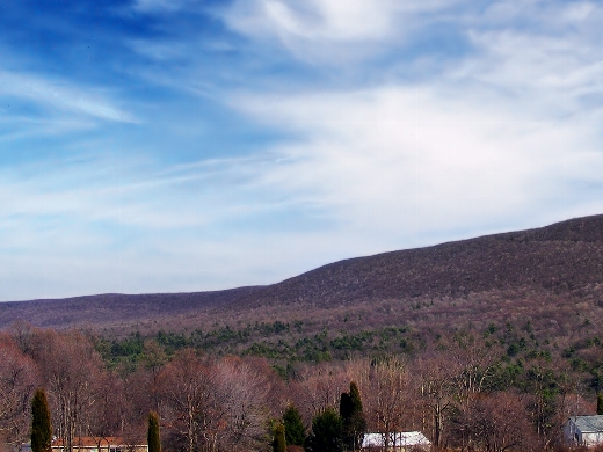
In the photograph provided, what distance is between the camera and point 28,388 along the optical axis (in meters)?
76.4

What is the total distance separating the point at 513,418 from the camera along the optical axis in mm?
53464

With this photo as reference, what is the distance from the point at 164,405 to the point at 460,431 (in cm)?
2697

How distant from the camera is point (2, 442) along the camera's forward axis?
5949cm

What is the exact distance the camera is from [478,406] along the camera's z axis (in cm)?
5414

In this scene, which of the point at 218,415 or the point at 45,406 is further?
the point at 218,415

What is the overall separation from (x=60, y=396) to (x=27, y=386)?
137 inches

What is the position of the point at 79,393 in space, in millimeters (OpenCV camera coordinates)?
(-20261, 15438, 81329)

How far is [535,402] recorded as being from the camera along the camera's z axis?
77.4 meters

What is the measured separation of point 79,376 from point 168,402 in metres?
9.86

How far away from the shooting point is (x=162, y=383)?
8001 centimetres

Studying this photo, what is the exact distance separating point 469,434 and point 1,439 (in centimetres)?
3289

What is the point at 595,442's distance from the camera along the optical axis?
74.2m

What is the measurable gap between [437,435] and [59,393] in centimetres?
3359

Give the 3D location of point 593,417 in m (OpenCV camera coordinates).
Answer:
(26.73, 17.63, 76.96)

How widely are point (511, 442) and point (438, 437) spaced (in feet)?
62.1

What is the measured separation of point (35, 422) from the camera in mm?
51630

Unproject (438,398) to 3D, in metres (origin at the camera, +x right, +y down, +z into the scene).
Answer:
(12.05, 15.11, 74.69)

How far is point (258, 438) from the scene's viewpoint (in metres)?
72.1

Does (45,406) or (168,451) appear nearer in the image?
(45,406)
